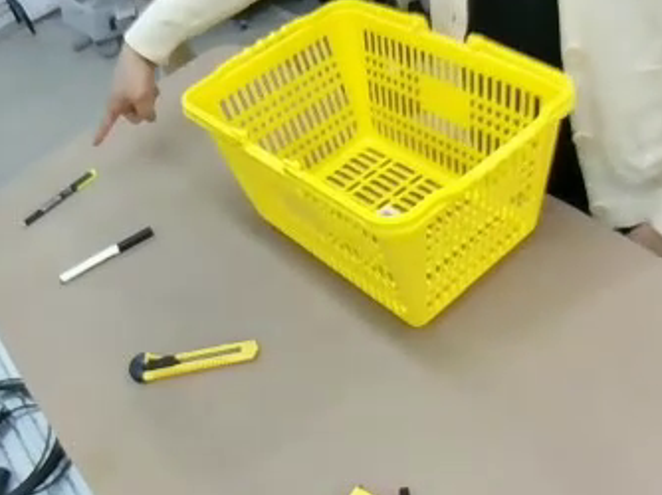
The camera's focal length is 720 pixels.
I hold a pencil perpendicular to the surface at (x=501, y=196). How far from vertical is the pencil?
About 80 degrees

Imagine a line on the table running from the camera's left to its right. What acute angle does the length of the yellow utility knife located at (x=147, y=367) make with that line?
About 1 degree

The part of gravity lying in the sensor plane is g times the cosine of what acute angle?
About 44 degrees

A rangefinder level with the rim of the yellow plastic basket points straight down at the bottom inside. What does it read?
About 18.2 centimetres

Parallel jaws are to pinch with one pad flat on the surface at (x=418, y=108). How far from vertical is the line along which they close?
About 83 degrees

